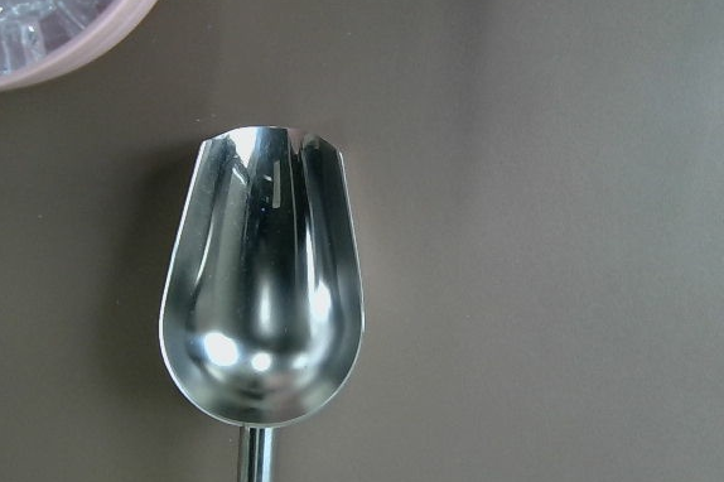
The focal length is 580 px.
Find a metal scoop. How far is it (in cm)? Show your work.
Location: (262, 321)
Endpoints: (159, 324), (351, 367)
Size in the image = √((351 − 159)² + (367 − 324)²) = 197 px
Physical size ≈ 9.4 cm
Distance = focal length × physical size ÷ size in the image = 580 × 9.4 ÷ 197 = 27.7 cm
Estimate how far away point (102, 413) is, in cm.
32.8
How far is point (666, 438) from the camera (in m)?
0.325
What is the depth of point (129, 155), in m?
0.309
